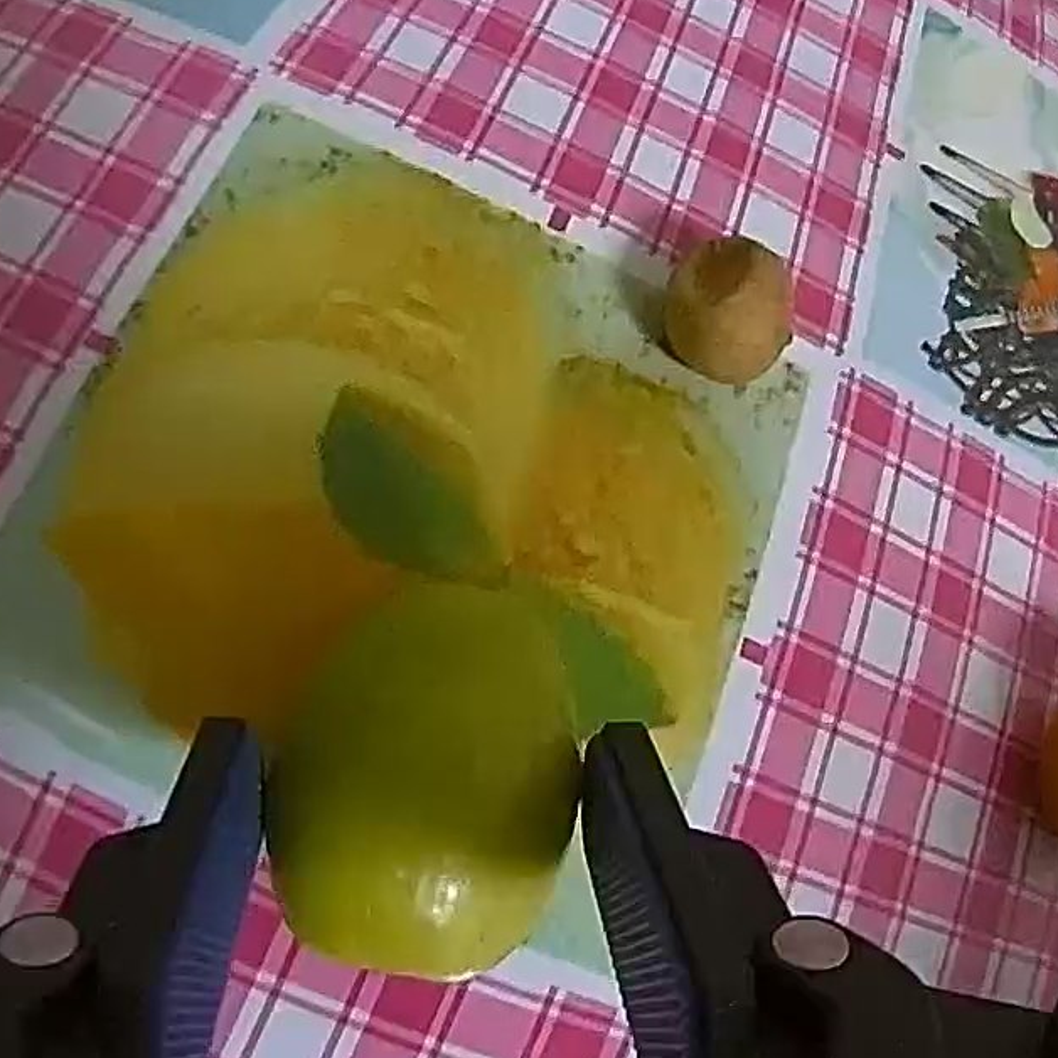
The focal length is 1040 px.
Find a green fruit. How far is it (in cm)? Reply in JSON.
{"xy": [425, 774], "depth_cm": 10.4}
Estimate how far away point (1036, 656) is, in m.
0.17
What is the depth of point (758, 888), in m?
0.08
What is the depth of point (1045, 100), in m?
0.22
